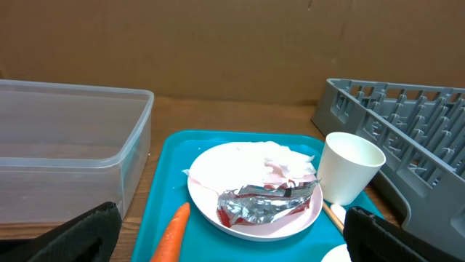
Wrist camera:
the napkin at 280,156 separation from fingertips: 26.8cm
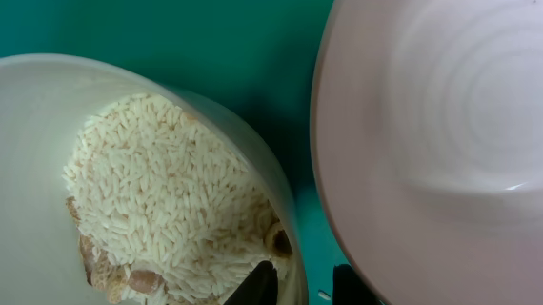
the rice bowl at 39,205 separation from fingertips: 10.2cm
